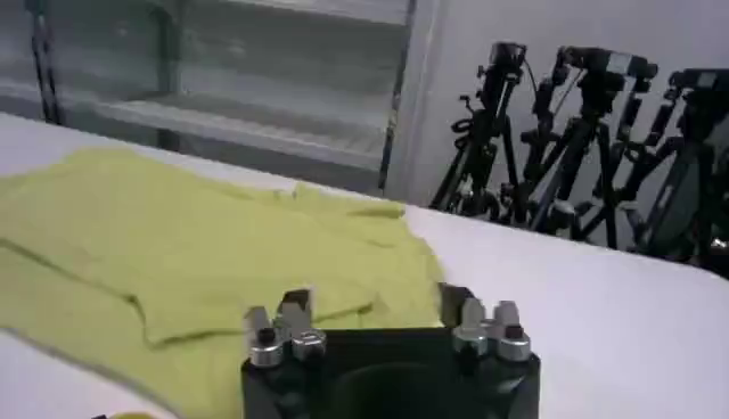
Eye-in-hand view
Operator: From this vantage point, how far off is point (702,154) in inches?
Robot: 38.5
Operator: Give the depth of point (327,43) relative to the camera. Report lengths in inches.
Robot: 49.8
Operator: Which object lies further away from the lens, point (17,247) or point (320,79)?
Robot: point (320,79)
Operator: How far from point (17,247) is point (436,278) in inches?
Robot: 14.5
